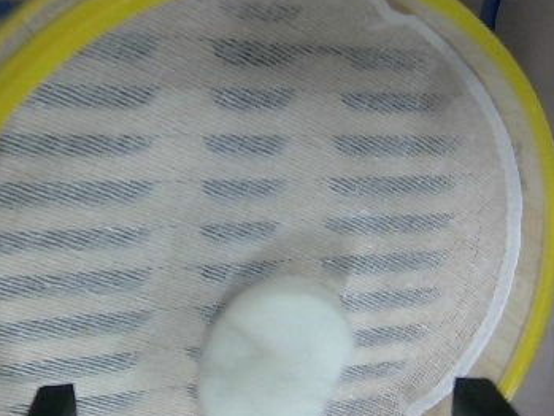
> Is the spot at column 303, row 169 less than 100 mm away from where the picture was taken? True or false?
False.
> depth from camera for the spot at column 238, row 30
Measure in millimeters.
219 mm.
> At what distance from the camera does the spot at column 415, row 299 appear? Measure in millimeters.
269 mm.
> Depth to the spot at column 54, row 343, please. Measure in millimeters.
227 mm.
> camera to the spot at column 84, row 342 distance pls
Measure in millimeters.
231 mm.
